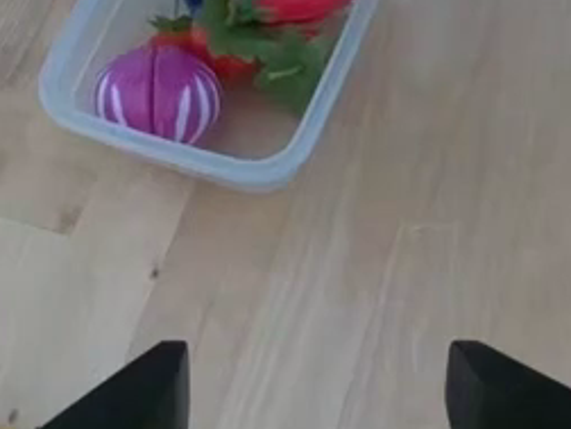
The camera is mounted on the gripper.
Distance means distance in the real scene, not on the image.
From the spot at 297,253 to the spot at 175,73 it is 9.1 centimetres.
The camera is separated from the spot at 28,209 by 34.2 centimetres.
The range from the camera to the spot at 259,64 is 32.5 centimetres.
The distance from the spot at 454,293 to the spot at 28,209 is 19.7 centimetres.
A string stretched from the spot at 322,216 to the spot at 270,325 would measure 5.4 centimetres.
